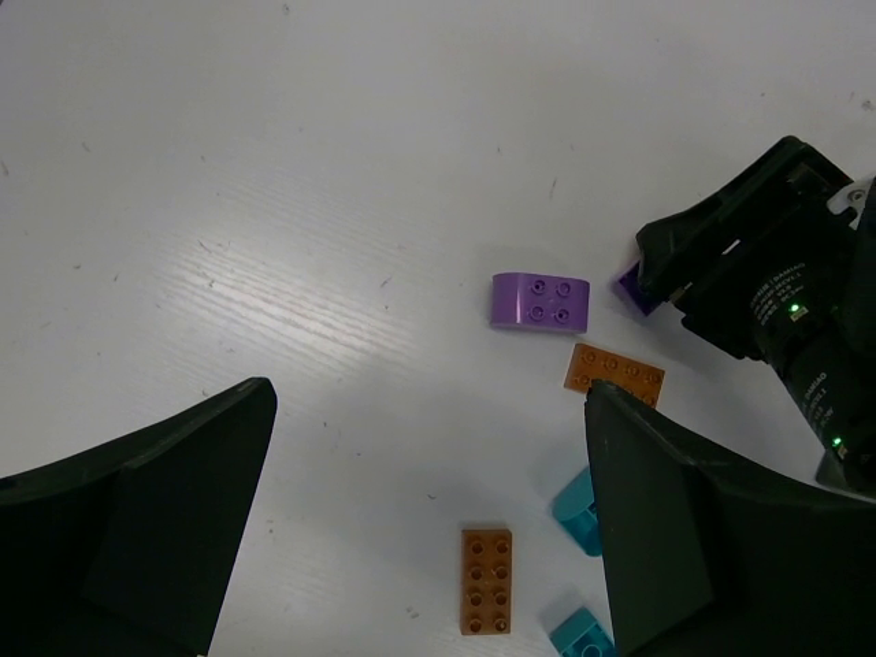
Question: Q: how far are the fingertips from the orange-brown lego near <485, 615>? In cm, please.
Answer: Roughly 24.8 cm

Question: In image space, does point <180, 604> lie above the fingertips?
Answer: No

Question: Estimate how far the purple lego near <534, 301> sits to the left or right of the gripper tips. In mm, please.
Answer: Right: 63 mm

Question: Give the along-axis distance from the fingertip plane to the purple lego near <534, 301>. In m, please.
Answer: Roughly 0.140 m

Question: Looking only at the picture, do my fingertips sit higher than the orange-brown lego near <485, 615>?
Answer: Yes

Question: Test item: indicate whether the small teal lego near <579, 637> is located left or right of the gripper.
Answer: Right

